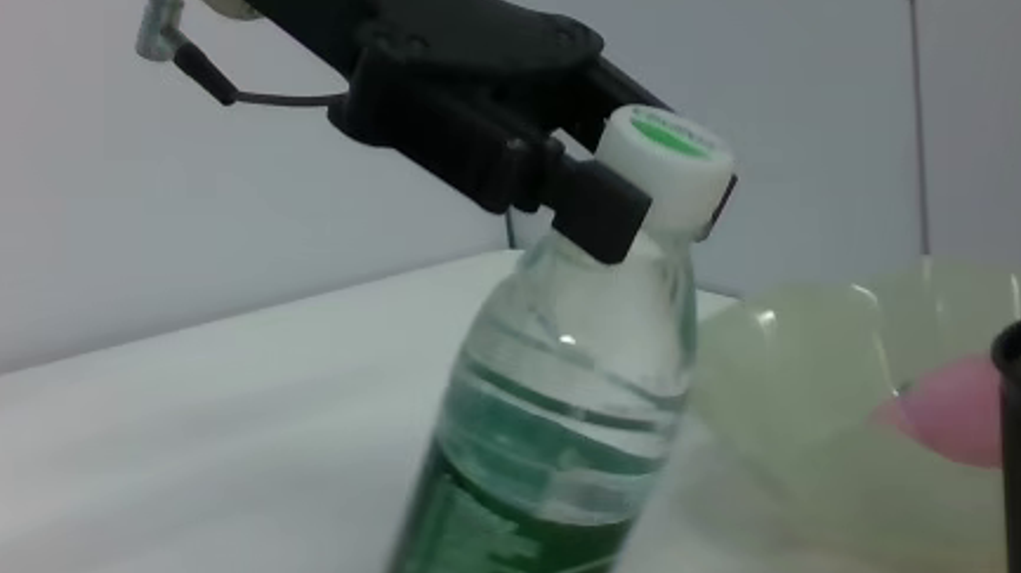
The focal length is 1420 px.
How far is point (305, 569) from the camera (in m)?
0.529
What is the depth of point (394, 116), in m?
0.341
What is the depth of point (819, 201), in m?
0.735
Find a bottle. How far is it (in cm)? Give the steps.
Pixel: (562, 404)
Edge pixels: (449, 391), (663, 464)
Apparent span = sqrt((663 - 449)**2 + (464 - 391)**2) = 226 px
Physical span ~ 5.8 cm
Distance = focal length * physical span / apparent span = 1420 * 5.8 / 226 = 36.4 cm
